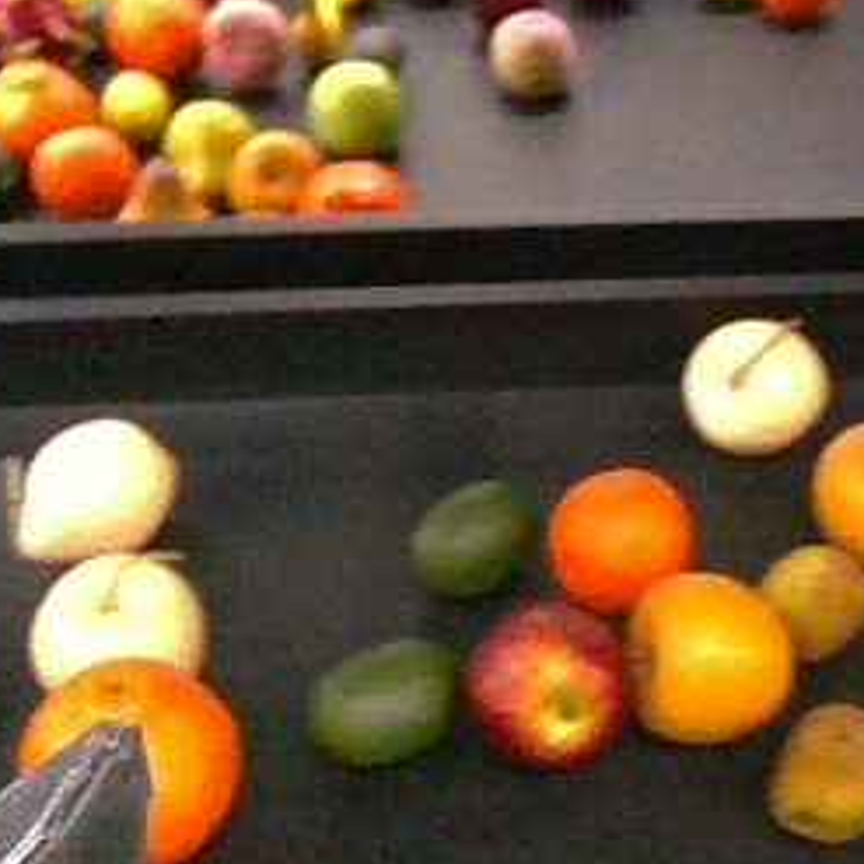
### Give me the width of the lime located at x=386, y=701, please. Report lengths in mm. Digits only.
76

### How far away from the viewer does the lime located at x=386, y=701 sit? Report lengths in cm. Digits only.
69.7

